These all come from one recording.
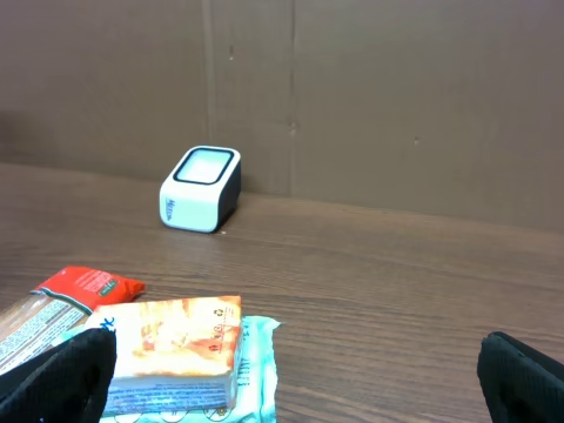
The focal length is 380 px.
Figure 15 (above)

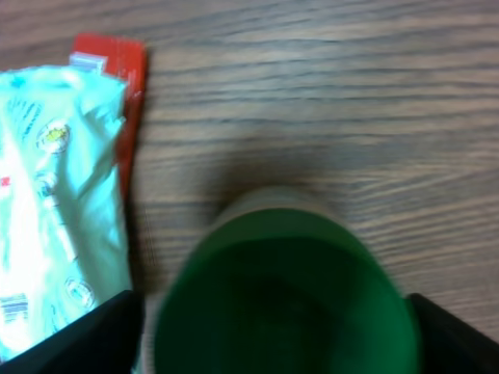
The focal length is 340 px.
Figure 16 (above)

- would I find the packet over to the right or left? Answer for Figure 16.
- left
